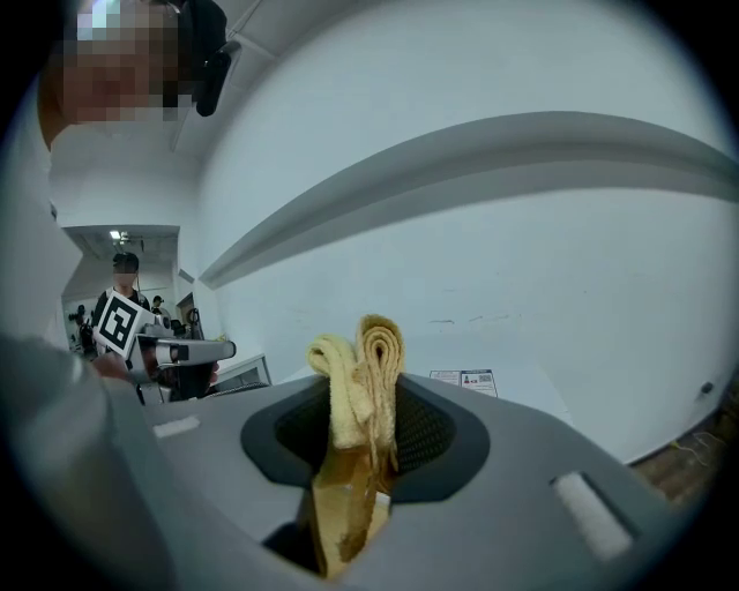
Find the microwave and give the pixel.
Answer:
(497, 381)

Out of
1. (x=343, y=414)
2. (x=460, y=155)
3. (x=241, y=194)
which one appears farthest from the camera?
(x=241, y=194)

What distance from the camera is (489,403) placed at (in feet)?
0.20

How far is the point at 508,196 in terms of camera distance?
0.39 m

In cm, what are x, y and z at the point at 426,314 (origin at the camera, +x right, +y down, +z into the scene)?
(18.4, 7.7, 54.9)

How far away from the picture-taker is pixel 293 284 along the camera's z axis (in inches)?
33.89

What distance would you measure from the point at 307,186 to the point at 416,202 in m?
0.38

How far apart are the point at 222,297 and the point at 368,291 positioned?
5.781 feet

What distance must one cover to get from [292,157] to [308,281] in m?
0.54

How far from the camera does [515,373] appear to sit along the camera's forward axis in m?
0.42

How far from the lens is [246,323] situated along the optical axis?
121.5 cm

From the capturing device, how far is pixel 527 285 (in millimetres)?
396

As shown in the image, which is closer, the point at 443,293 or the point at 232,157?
the point at 443,293

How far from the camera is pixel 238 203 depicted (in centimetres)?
82.0

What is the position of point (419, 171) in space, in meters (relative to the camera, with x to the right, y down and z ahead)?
(0.167, -0.403, 0.507)

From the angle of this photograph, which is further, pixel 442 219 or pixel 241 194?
pixel 241 194

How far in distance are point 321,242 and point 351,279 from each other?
0.23 metres

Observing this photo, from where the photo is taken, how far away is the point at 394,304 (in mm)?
601

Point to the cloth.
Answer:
(364,358)
